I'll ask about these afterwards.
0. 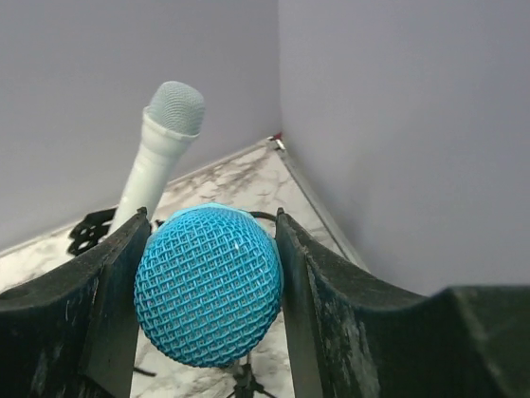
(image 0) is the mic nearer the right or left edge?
left
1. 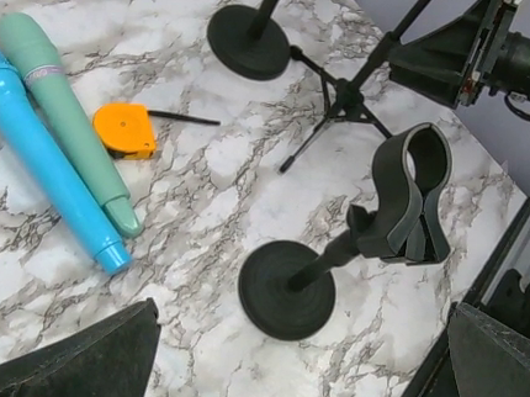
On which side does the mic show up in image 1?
left
